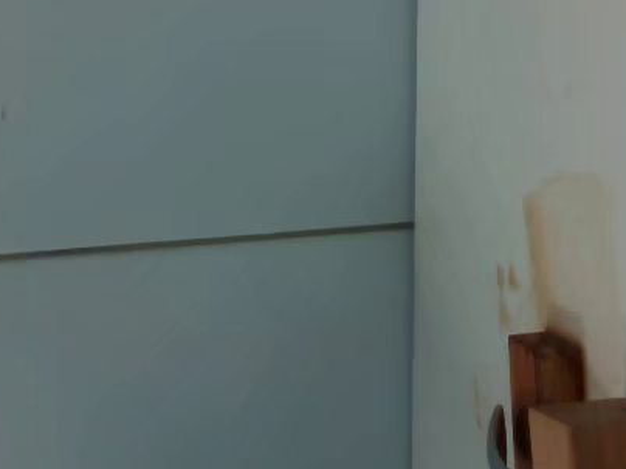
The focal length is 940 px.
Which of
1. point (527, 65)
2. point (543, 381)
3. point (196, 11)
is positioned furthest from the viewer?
point (196, 11)

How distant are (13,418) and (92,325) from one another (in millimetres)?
70

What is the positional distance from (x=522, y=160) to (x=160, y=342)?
0.269m

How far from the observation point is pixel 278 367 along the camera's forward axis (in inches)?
21.59

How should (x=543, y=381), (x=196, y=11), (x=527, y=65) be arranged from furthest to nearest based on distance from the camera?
(x=196, y=11), (x=527, y=65), (x=543, y=381)

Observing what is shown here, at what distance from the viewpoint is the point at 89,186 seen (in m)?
0.519

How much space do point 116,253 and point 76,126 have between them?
73 millimetres

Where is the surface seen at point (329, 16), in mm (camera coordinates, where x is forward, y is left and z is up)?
(514, -9, 120)

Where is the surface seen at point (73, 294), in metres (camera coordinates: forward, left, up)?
(0.530, 0.134, -0.034)

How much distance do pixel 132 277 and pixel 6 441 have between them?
0.119 metres

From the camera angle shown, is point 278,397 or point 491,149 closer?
point 491,149

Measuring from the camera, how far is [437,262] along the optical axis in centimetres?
48.4

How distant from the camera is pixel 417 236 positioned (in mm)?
526

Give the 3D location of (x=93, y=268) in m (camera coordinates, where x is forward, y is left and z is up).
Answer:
(0.528, 0.122, -0.019)

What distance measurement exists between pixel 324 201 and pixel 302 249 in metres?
0.030

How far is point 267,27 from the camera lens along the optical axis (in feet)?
1.680

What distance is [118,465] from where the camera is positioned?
550 millimetres

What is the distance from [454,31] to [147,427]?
285 millimetres

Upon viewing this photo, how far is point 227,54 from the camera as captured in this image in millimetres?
513

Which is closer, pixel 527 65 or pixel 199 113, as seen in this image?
pixel 527 65

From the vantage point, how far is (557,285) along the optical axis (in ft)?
1.038

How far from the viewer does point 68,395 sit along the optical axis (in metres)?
0.540

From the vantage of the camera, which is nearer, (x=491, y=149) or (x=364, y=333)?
(x=491, y=149)
